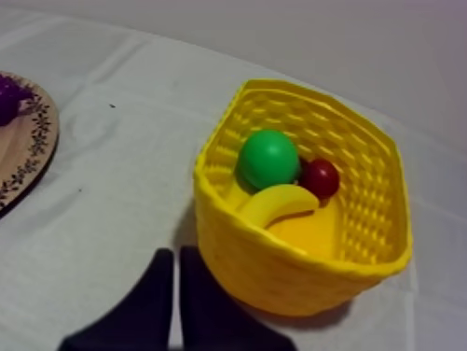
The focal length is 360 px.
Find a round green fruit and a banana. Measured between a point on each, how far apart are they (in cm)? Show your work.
Round green fruit: at (268, 159), depth ≈ 35.9 cm
Banana: at (279, 204), depth ≈ 34.4 cm
Difference in the image plane ≈ 4.5 cm
Depth difference = 35.9 − 34.4 = 1.5 cm
Straight-line distance = √(difference in the image plane² + depth difference²) = √(4.5² + 1.5²) = 4.7 cm
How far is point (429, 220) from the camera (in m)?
0.418
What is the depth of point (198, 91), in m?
0.509
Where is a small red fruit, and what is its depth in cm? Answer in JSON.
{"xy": [321, 177], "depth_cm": 37.4}
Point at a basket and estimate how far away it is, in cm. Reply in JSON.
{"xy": [279, 262], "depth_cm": 22.2}
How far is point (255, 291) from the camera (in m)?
0.265
